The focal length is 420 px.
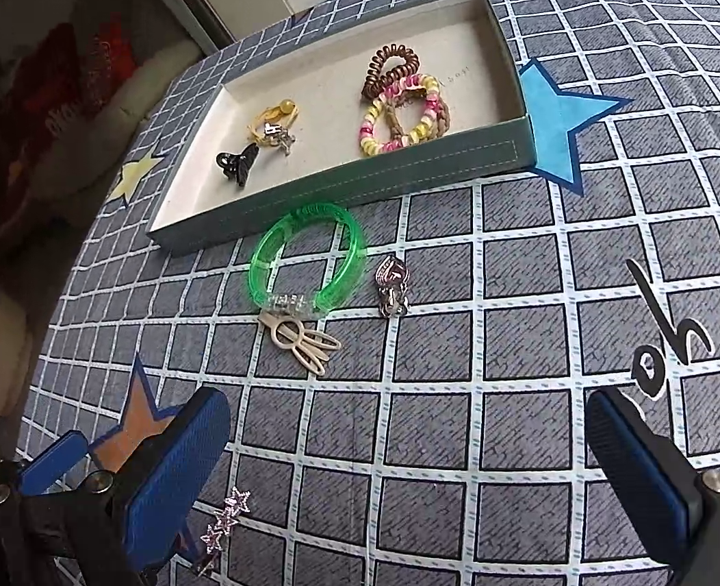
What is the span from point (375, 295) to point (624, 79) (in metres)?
0.218

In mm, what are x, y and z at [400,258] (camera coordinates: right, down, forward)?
(21, -18, 225)

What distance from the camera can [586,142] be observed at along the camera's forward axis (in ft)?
0.669

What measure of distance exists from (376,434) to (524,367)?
7.2 cm

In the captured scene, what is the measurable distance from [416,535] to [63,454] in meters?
0.205

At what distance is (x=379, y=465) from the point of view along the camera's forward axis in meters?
0.177

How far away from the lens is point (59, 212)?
4.880 feet

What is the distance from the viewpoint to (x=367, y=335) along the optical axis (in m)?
0.212

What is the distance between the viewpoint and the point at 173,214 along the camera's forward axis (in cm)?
33.2

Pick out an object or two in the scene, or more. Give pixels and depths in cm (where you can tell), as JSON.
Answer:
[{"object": "blue star", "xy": [562, 125], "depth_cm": 21.7}, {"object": "green bangle", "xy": [308, 256]}, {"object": "grey-green tray", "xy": [348, 187], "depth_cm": 24.3}, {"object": "beige hairpin", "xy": [300, 338], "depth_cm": 22.5}, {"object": "glittery star hair clip", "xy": [222, 527], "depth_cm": 19.1}, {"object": "small silver clip", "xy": [391, 287], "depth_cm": 21.1}]

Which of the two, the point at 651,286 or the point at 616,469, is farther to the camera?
the point at 651,286

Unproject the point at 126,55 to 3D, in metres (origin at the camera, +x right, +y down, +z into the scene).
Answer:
(-0.997, -0.944, 1.340)

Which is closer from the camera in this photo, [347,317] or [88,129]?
[347,317]

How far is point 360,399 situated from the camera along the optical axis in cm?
19.6

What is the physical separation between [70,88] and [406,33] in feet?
6.552

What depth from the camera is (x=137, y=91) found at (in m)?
1.059

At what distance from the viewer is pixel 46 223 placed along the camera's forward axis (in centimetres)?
193.2

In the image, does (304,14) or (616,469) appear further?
(304,14)
